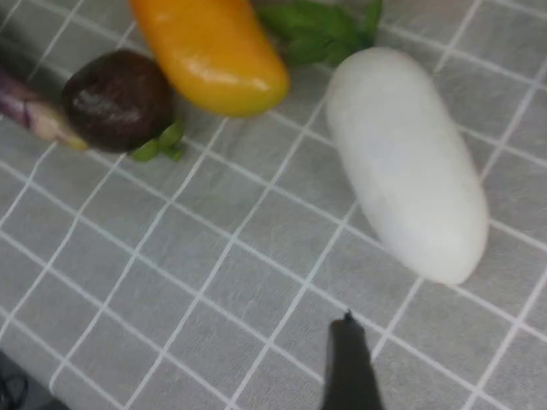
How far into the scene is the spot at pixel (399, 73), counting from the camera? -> 324 mm
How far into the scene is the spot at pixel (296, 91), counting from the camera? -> 371 mm
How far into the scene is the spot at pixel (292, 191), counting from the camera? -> 353 mm
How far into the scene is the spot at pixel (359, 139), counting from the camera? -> 317 mm
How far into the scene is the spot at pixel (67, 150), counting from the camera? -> 395 mm
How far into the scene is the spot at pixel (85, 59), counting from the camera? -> 416 mm
